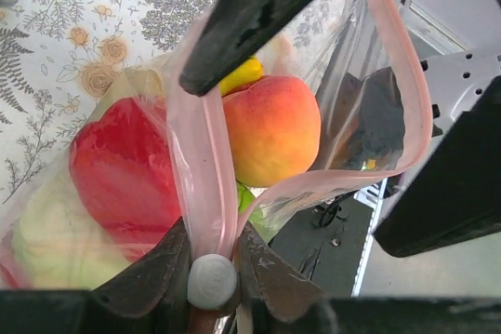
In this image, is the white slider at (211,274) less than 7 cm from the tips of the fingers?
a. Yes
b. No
a. Yes
